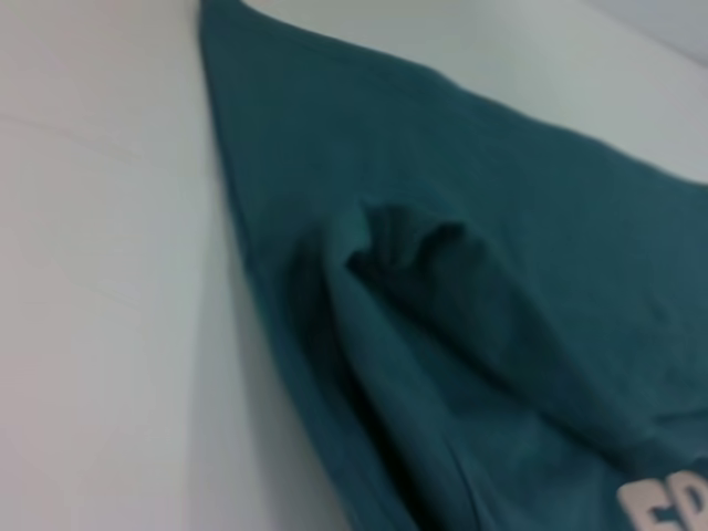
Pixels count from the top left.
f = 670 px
1. Estimate how far from the lens the spot at pixel (403, 114) is.
43.4 centimeters
2. In the actual world, the spot at pixel (217, 231) is how far from the spot at pixel (374, 33)?
27.7 centimeters
3. Depth of the spot at pixel (374, 33) from the viewer?
50.1 centimeters
4. From this vantage point, how far off is the spot at pixel (217, 231)?
28.7 centimeters
5. Quick check: how far is the spot at pixel (278, 144) from the spot at pixel (568, 73)?
41.1 centimeters
6. From the camera, how far is the spot at pixel (613, 164)?
54.9 centimeters
